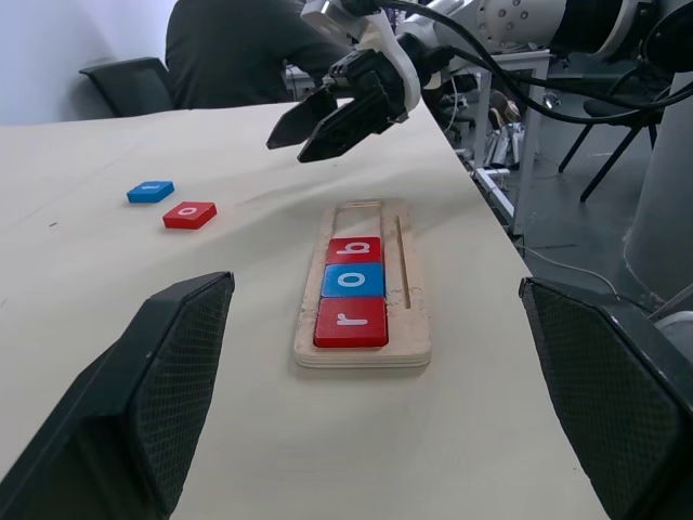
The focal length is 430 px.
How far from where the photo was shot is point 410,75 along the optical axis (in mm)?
297

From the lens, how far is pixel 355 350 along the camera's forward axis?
0.591 ft

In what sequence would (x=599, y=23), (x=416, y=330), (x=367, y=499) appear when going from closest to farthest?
(x=367, y=499)
(x=416, y=330)
(x=599, y=23)

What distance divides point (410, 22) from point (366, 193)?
0.132 m

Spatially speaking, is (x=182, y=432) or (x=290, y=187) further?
(x=290, y=187)

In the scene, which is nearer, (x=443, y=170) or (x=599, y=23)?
(x=599, y=23)

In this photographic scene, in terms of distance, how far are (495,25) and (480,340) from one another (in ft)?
0.787

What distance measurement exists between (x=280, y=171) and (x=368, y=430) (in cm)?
29.9

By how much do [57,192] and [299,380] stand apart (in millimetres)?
375

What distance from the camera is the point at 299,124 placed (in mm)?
356

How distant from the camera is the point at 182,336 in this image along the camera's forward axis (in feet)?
0.235

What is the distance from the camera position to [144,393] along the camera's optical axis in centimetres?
6.0

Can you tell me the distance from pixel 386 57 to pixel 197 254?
187 millimetres

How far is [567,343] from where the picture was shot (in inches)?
3.23

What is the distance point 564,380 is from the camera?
83 millimetres

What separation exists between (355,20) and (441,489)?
0.285 metres

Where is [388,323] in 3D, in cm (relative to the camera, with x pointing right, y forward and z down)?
(1.9, 19.1, 2.7)

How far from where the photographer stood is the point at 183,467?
74 millimetres

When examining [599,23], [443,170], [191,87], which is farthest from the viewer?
[191,87]

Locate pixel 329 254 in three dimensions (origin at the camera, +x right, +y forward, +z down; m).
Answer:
(-0.010, 0.242, -0.005)

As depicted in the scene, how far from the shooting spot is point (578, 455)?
0.258 feet

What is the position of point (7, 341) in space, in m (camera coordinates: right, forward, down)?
(-0.169, 0.206, 0.039)

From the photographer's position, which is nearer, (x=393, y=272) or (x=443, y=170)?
(x=393, y=272)
